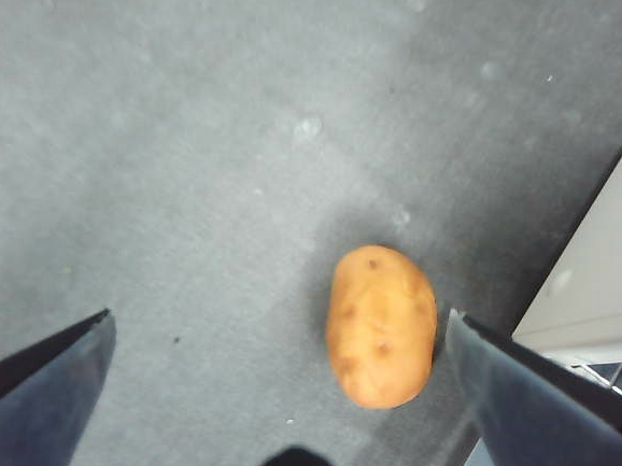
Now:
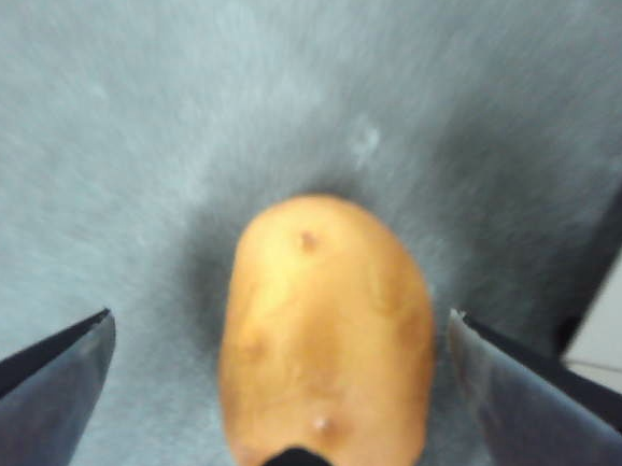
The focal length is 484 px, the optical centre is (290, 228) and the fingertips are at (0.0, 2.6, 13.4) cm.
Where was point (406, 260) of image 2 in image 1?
[421, 275]
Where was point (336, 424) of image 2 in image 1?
[387, 344]
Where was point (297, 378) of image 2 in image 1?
[368, 324]
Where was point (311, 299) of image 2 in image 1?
[374, 290]
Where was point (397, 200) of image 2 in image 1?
[421, 252]
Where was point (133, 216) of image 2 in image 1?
[276, 257]
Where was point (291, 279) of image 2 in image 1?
[364, 280]
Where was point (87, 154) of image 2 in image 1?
[253, 224]
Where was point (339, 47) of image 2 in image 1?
[387, 168]
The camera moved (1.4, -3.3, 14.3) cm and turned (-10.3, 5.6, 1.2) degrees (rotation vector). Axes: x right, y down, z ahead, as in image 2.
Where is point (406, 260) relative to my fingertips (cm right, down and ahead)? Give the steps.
In image 1: (421, 275)
Lens distortion: small
With the camera's turn undone = (421, 275) rotated by (10.3, -5.6, -1.2) degrees = (371, 185)
Disparity in y = 185 - 260 = -75 px
Pixels from centre = 185 - 228 = -43 px
Depth = (focal length * move down - pixels from centre * move ahead) / disparity = (484 * (-3.3) - (-43) * 14.3) / (-75) = (-1597.2 - (-614.9)) / (-75) = -982.3 / (-75) = 13.1 cm
Right of the camera = (x - centre x) * depth / focal length = (406 - 290) * 13.1 / 484 = 3.1 cm
Down from the camera = (y - centre y) * depth / focal length = (260 - 228) * 13.1 / 484 = 0.9 cm
From the fingertips = (right, down, depth) - fingertips = (3.1, 0.9, 13.1) - (0.0, 2.6, 13.4) = (3.1, -1.7, -0.3) cm
Between the fingers? maybe
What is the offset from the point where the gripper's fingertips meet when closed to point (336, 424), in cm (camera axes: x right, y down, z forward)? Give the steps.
In image 1: (387, 344)
Lens distortion: small
With the camera's turn undone = (387, 344) rotated by (10.3, -5.6, -1.2) degrees = (338, 252)
Disparity in y = 252 - 424 = -172 px
Pixels from centre = 252 - 228 = 24 px
Depth = (focal length * move down - pixels from centre * move ahead) / disparity = (484 * (-3.3) - 24 * 14.3) / (-172) = (-1597.2 - 343.2) / (-172) = -1940.4 / (-172) = 11.3 cm
Right of the camera = (x - centre x) * depth / focal length = (336 - 290) * 11.3 / 484 = 1.1 cm
Down from the camera = (y - centre y) * depth / focal length = (424 - 228) * 11.3 / 484 = 4.6 cm
From the fingertips = (right, down, depth) - fingertips = (1.1, 4.6, 11.3) - (0.0, 2.6, 13.4) = (1.1, 2.0, -2.1) cm
Between the fingers? maybe
